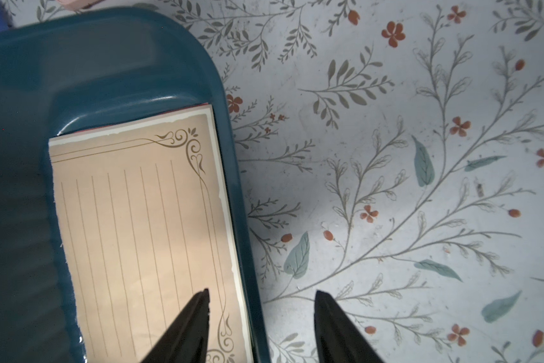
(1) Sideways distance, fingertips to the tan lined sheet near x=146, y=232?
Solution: 0.087 metres left
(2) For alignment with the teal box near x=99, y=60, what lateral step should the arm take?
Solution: 0.101 metres left
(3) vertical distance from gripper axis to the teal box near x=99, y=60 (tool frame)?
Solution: 0.091 metres up
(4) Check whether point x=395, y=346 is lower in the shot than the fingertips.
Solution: yes
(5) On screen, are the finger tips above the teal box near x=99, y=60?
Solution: no
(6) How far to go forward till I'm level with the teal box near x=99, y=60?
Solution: about 0.083 metres
